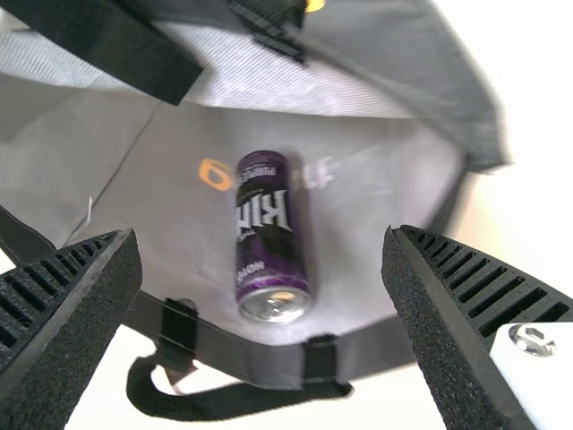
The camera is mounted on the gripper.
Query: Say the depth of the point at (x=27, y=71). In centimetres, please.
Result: 16.8 centimetres
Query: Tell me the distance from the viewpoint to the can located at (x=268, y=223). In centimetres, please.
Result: 27.2 centimetres
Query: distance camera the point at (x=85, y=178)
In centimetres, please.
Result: 23.4 centimetres
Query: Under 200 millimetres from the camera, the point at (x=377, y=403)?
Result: no
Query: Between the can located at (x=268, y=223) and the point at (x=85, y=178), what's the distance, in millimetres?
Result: 130 millimetres
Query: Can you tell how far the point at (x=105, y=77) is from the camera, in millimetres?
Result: 165 millimetres
